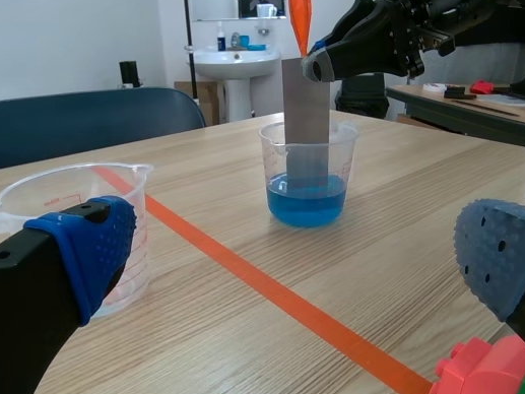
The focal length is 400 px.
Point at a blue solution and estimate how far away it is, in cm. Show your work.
Pixel: (311, 203)
Edges: (268, 200), (343, 201)
Span in the image = √((343 - 268)² + (201 - 200)²) = 75 px
Physical span ≈ 7.3 cm
Distance from the camera = focal length · physical span / span in the image = 400 · 7.3 / 75 = 38.9 cm
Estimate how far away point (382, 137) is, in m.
0.689
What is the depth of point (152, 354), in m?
0.243
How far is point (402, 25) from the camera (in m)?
0.313
